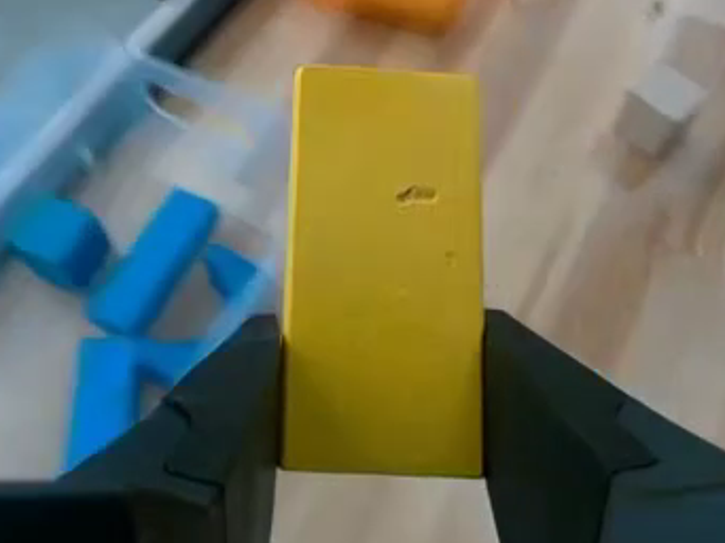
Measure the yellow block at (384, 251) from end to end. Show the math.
Real size ~ 5.6 cm
Edge pixels: (381, 472), (387, 74)
Size in the image = sqrt((387 - 381)**2 + (472 - 74)**2) = 398 px
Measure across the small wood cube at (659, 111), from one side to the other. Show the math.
Real size ~ 3.2 cm
Edge pixels: (629, 91), (684, 128)
Size in the image = sqrt((684 - 629)**2 + (128 - 91)**2) = 66 px
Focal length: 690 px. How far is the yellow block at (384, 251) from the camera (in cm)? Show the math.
Depth = focal length * real size / size in the image = 690 * 5.6 / 398 = 9.7 cm
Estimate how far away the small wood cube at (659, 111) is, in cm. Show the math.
Depth = focal length * real size / size in the image = 690 * 3.2 / 66 = 33.5 cm
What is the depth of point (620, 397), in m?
0.08
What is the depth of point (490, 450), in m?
0.09
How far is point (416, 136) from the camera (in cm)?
9.9
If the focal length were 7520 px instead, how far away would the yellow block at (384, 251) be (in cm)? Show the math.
Depth = focal length * real size / size in the image = 7520 * 5.6 / 398 = 105.8 cm
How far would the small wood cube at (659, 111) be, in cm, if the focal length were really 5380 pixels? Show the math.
Depth = focal length * real size / size in the image = 5380 * 3.2 / 66 = 260.8 cm
